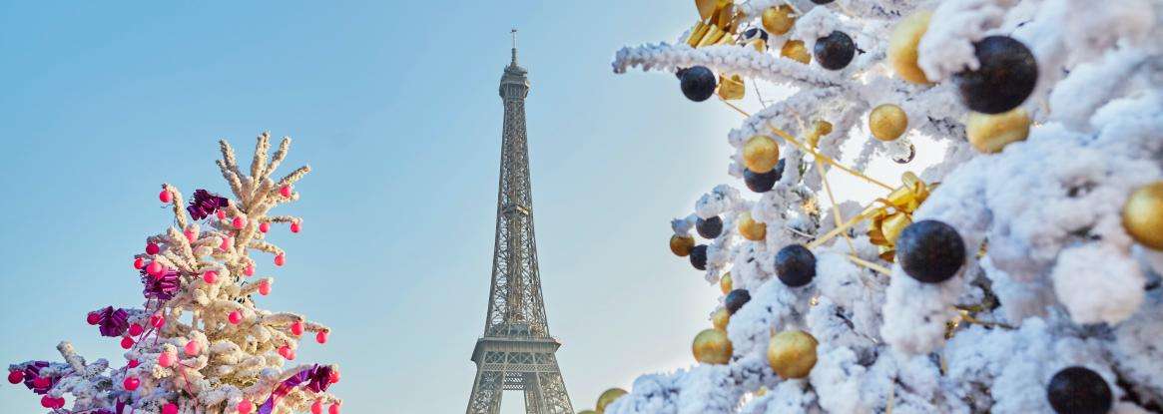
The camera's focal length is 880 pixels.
The camera is separated from the black ornament ball at (x=998, y=76) by 84.6 centimetres.
From the surface at (x=983, y=11) to the black ornament ball at (x=998, y=76) it is 6.6 centimetres.
The gold bauble at (x=908, y=47) sits 94.4 centimetres from the camera.
Between the surface at (x=928, y=250) and the surface at (x=1031, y=347), the one that comes first in depth is the surface at (x=928, y=250).
In camera coordinates, the surface at (x=1159, y=341) has a depth of 89.4 centimetres.
